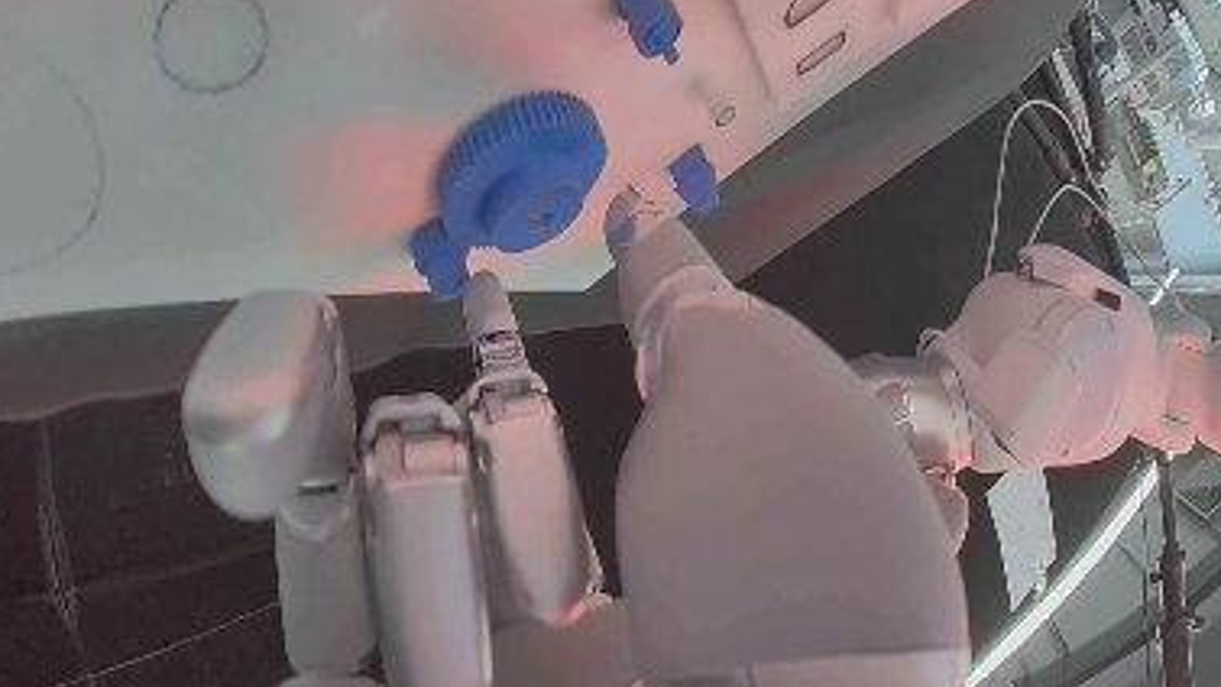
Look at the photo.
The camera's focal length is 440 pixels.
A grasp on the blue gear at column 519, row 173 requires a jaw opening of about 56 mm.
